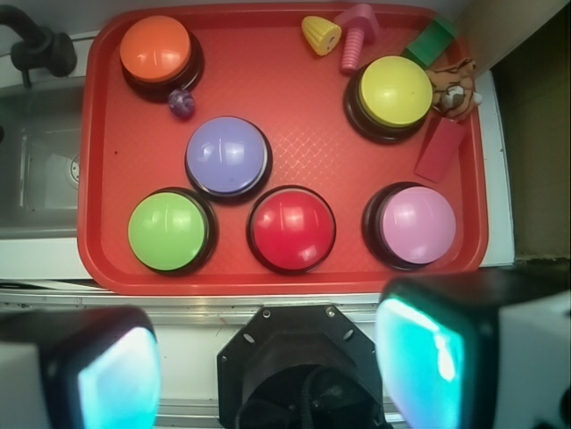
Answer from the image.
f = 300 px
- Depth reading at the tray at (267, 79) (centimetres)?
- About 30.9 cm.
- Depth reading at the purple button at (228, 157) (centimetres)?
- About 27.0 cm.
- Depth reading at the orange button at (156, 49) (centimetres)?
- About 27.3 cm.
- Depth reading at the purple ball at (181, 103) (centimetres)?
- About 28.2 cm.
